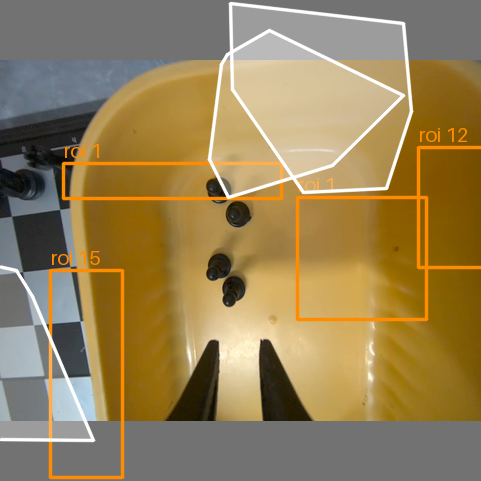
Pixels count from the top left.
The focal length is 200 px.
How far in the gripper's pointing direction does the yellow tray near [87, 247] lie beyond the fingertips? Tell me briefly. Something like 1.1 centimeters.
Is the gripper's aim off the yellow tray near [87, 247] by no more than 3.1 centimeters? No
